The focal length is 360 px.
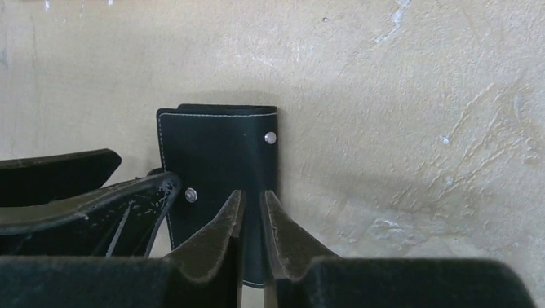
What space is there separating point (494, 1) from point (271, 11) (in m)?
0.100

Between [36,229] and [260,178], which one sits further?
[260,178]

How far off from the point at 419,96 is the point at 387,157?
3.2 centimetres

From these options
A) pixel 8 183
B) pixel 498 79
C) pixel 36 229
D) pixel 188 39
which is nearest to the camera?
pixel 36 229

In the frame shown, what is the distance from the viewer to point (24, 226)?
121mm

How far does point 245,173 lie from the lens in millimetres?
199

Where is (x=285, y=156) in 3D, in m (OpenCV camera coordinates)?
(0.007, 0.001, 0.200)

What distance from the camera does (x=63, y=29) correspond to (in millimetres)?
263

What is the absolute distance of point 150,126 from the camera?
0.242 m

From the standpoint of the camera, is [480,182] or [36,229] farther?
[480,182]

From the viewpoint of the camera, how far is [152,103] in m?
0.237

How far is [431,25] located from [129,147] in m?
0.206

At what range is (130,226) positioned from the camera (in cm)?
17.3

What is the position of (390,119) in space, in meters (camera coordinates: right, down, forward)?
(0.056, -0.016, 0.172)

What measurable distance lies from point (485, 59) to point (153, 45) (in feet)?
0.603

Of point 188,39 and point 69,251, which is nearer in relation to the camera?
point 69,251

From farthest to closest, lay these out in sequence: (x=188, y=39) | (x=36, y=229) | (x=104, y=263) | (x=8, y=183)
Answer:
(x=188, y=39) > (x=8, y=183) > (x=36, y=229) > (x=104, y=263)

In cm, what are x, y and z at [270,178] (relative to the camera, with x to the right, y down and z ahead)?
(-0.1, 1.3, 19.7)

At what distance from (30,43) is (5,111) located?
0.083 meters

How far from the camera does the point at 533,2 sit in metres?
0.140

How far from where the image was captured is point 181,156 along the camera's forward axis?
0.706 ft

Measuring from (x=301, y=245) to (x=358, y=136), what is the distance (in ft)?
0.342

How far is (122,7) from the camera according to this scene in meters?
0.231
